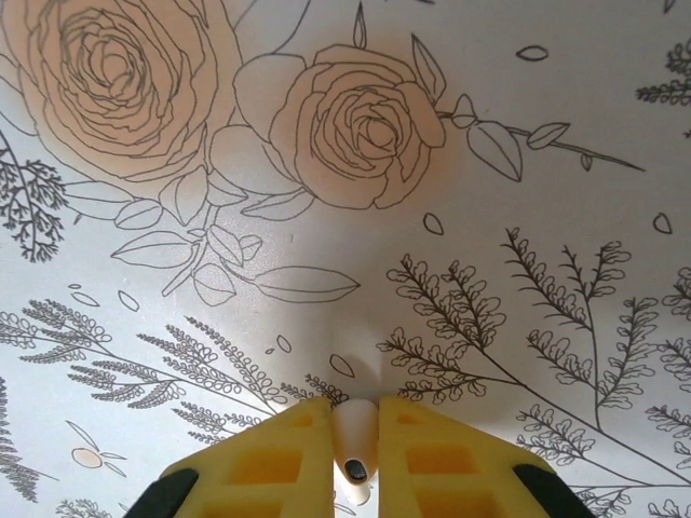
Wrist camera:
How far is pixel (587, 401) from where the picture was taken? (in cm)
9
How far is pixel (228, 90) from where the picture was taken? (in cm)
7
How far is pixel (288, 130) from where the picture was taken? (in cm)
7
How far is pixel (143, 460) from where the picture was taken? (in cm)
11
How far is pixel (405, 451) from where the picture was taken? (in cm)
7
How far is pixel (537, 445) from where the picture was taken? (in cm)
9
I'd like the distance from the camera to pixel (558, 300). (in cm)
8
